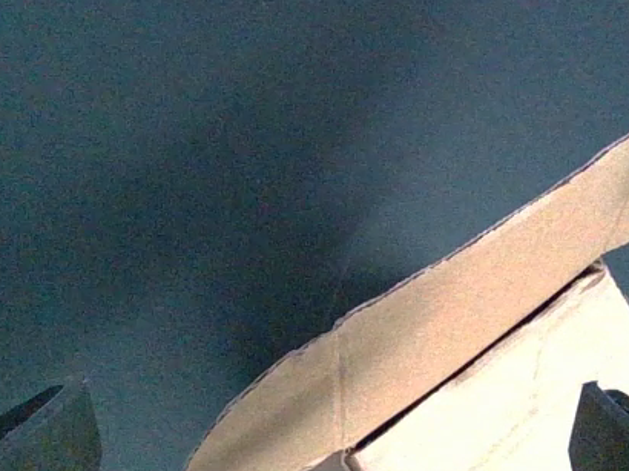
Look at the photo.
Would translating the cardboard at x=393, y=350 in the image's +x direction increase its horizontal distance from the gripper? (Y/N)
Y.

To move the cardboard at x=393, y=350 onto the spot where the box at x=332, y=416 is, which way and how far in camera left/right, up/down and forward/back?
Left by 1.4 cm / down by 1.6 cm / forward by 0.2 cm.

